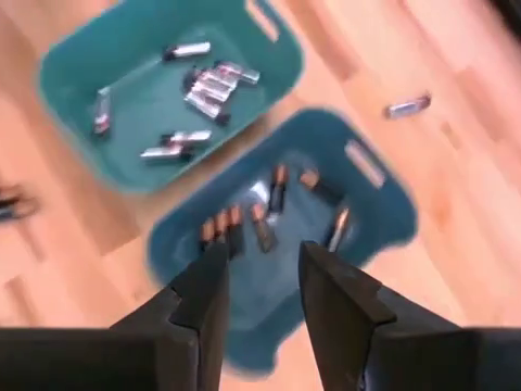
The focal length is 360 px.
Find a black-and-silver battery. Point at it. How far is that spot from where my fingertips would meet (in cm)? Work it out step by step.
Where the fingertips would meet: pixel (260, 259), depth ≈ 10.9 cm
Black-and-silver battery: pixel (228, 68), depth ≈ 36.3 cm
Ahead = object depth − fingertip depth = 36.3 − 10.9 = 25.4 cm
Right of the fingertips ≈ -0.9 cm
Down from the fingertips ≈ -15.3 cm
Distance = √(ahead² + right² + down²) = √(25.4² + (-0.9)² + (-15.3)²) = 29.7 cm
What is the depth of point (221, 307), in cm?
8.7
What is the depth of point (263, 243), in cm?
34.3
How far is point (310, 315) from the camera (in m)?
0.090
